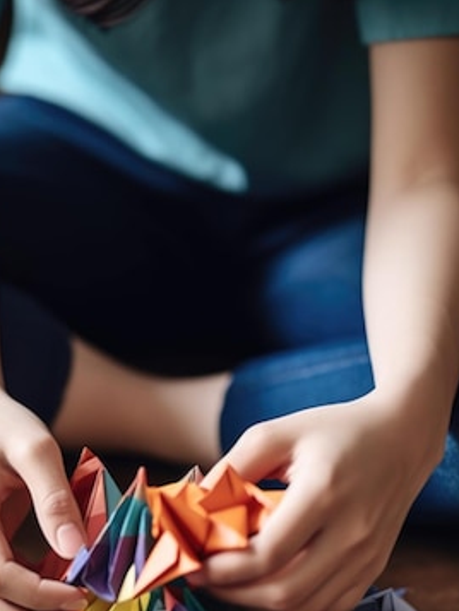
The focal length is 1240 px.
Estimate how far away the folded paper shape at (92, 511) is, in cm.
80.6
